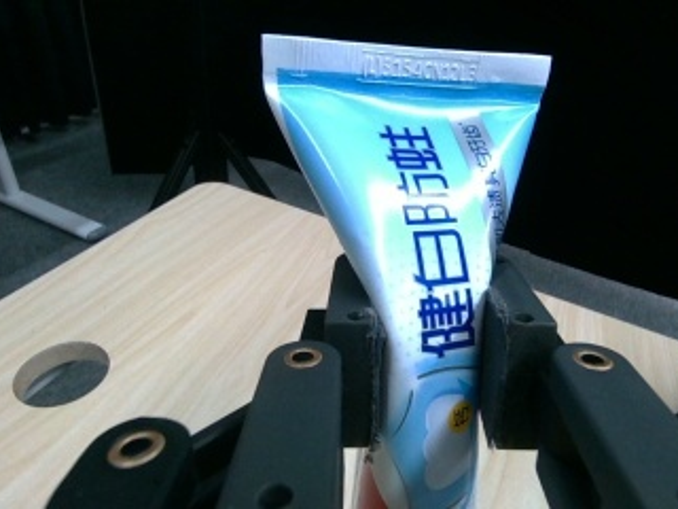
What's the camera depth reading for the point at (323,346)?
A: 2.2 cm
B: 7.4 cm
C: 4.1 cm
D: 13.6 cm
B

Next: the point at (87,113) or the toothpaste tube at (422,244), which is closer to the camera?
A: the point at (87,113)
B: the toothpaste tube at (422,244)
B

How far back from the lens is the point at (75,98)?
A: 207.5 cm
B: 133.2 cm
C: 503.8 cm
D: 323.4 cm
A

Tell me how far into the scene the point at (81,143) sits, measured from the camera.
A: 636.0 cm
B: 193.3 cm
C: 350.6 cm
B

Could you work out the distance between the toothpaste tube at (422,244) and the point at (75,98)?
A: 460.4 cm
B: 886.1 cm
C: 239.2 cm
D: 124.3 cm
C

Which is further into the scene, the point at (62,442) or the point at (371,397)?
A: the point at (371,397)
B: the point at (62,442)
B

